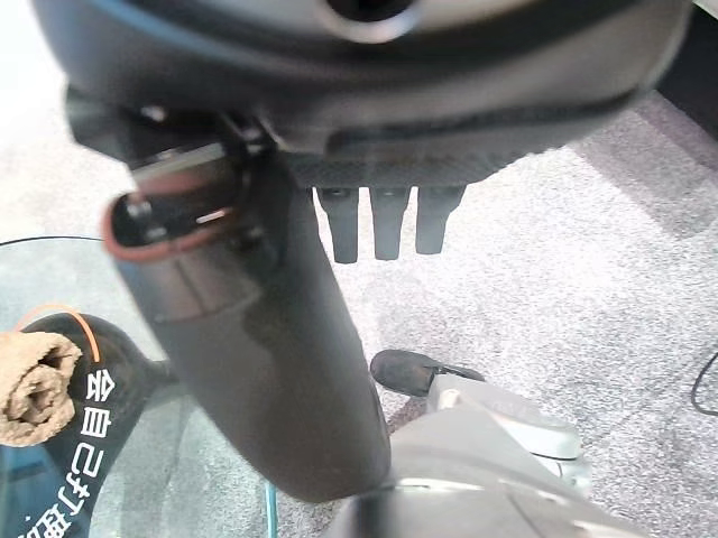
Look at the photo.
Operator: What's the 3D distance the surface at (109, 466) to the surface at (677, 425)?
Robot: 0.707 meters
Operator: Depth to the surface at (627, 173), please.
Robot: 0.559 meters
Operator: quick q: the surface at (309, 185) farther from cam than the surface at (605, 201)? (yes/no)
Robot: no
Operator: I need the actual distance from the surface at (562, 296) to the surface at (627, 173), not the on-screen one.
Robot: 0.237 meters
Operator: distance the surface at (309, 185) and the surface at (605, 201)
Robot: 0.654 meters
Operator: Give the depth of the surface at (109, 466) relative to the camera.
Robot: 0.273 meters
